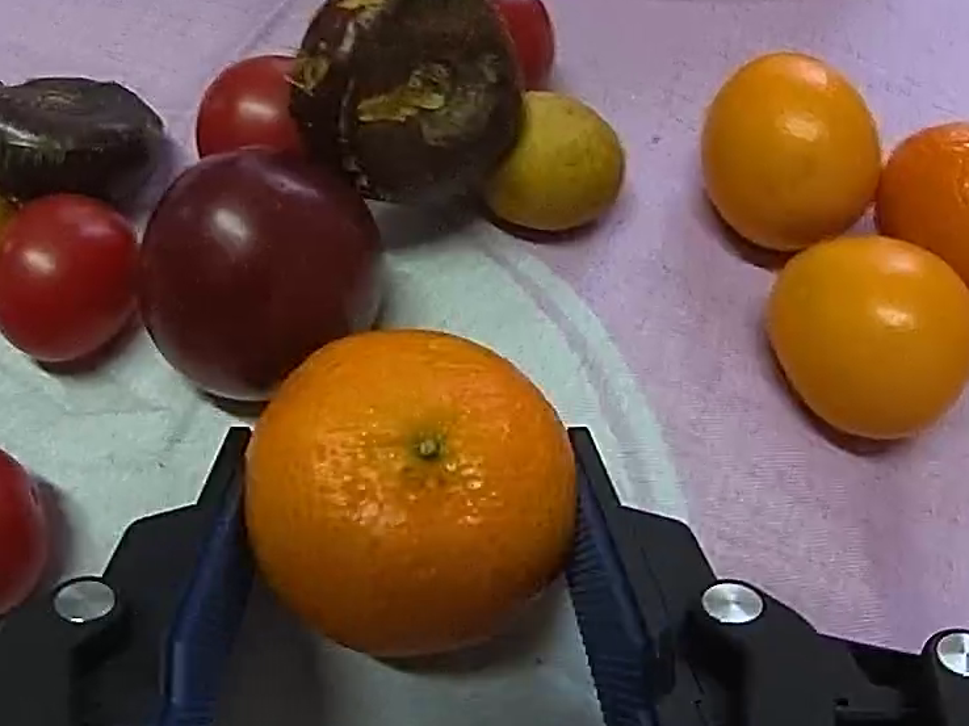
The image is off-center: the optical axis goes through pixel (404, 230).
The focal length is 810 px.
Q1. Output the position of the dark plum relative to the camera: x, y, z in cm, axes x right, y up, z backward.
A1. (-2.2, -0.4, -11.5)

